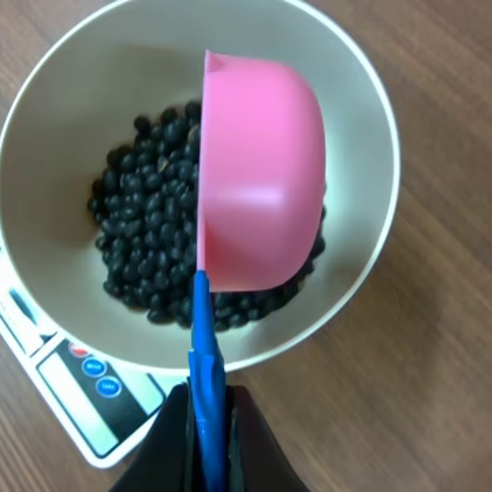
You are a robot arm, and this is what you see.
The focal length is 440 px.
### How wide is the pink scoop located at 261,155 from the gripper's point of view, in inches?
1.4 in, roughly.

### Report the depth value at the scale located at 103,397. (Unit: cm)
Maybe 25.0 cm.

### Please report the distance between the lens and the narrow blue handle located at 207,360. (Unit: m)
0.080 m.

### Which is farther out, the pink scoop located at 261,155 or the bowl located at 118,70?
That's the bowl.

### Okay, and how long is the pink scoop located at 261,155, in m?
I'd put the pink scoop located at 261,155 at 0.070 m.

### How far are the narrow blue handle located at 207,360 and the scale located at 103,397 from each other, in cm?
My estimate is 19.2 cm.

